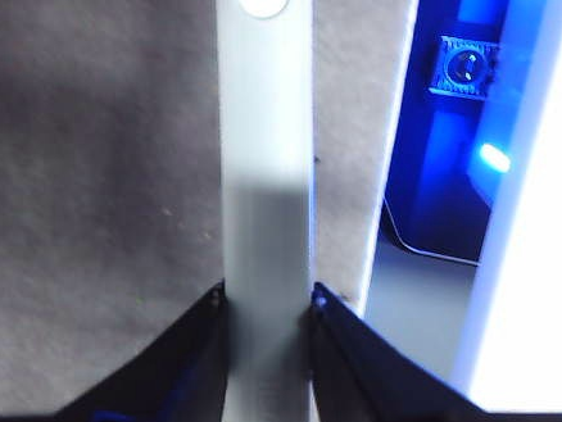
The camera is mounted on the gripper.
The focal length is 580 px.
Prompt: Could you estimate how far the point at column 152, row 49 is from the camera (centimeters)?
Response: Approximately 18.6 centimeters.

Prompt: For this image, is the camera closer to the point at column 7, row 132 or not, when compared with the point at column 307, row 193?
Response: No.

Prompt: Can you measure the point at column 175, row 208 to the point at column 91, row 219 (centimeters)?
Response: Roughly 3.0 centimeters.

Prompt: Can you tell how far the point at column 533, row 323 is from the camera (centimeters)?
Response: 20.1 centimeters or so.

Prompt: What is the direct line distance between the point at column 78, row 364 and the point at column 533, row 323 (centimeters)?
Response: My estimate is 15.8 centimeters.

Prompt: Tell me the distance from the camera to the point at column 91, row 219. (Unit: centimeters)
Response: The camera is 19.9 centimeters from the point at column 91, row 219.

